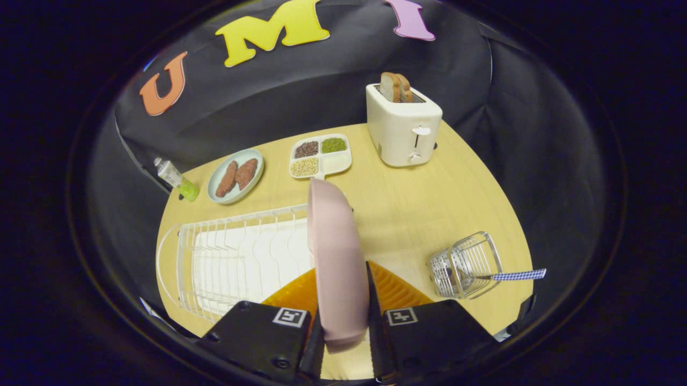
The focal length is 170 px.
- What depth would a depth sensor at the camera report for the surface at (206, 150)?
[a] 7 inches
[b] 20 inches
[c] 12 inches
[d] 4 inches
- b
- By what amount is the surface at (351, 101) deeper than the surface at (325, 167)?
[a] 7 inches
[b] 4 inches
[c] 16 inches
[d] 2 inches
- b
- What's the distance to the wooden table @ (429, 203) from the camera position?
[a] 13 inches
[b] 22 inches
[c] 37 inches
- a
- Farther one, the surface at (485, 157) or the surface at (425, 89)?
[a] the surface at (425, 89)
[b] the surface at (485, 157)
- b
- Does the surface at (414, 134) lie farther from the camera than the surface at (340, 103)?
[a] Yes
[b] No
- b
